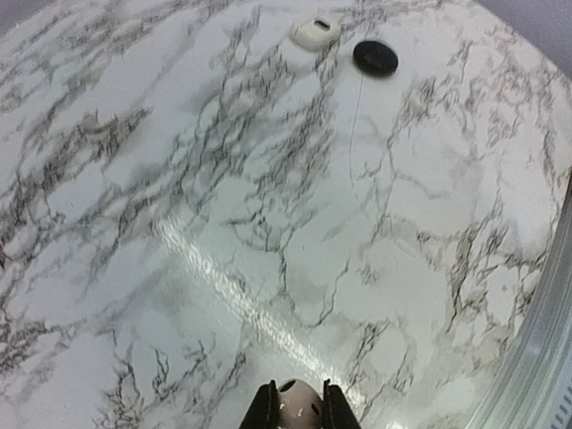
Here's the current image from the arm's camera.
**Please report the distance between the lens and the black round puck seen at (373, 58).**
About 0.314 m.

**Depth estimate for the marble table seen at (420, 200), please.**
0.274 m or so.

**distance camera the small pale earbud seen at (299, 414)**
It's about 0.079 m away.

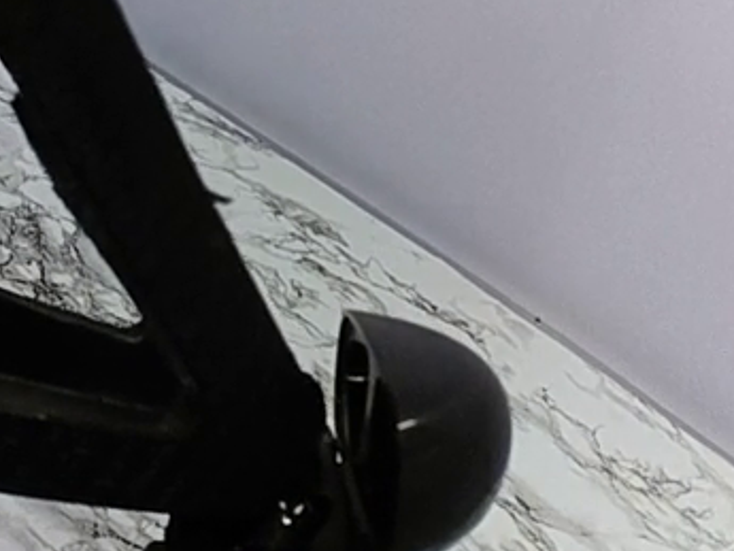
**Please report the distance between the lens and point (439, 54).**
About 0.631 m.

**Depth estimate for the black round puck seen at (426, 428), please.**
0.068 m or so.

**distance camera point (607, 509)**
It's about 0.484 m away.

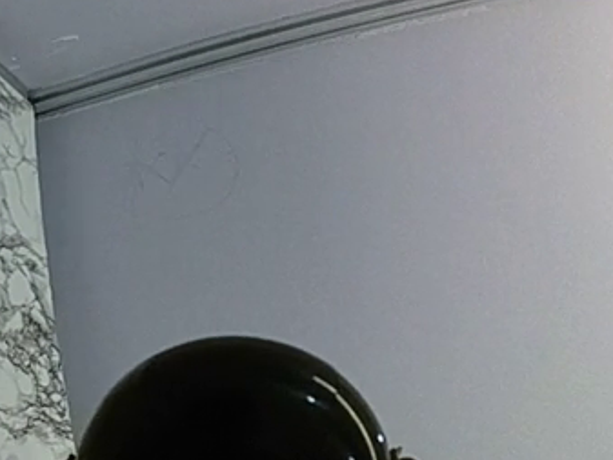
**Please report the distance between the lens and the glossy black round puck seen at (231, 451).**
About 0.084 m.

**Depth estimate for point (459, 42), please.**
0.786 m or so.

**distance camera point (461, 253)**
It's about 0.717 m away.

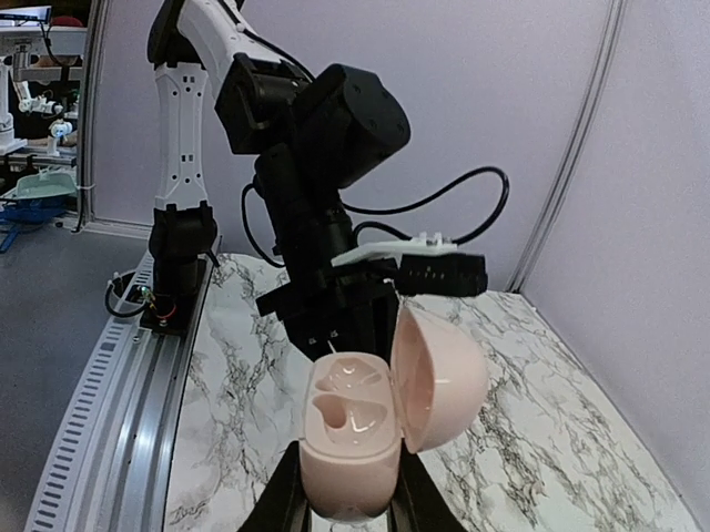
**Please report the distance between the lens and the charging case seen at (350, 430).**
About 0.074 m.

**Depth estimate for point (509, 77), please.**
0.690 m or so.

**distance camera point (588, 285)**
It's about 0.709 m away.

